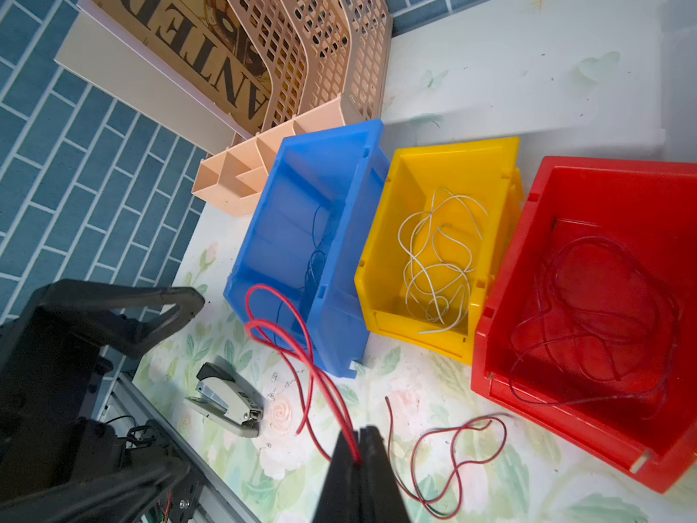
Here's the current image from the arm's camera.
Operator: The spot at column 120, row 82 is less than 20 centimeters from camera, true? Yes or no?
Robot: no
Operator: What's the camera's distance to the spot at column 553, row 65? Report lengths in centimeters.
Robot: Close to 34.2 centimeters.
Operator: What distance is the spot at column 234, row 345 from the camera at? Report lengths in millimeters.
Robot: Its depth is about 475 millimeters.
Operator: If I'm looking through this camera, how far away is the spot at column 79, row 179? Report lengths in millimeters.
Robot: Depth: 576 millimeters.
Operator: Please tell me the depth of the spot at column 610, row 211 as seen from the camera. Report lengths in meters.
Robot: Approximately 0.238 meters.
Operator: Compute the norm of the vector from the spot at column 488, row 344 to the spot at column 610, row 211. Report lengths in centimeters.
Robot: Looks like 14.8 centimeters.
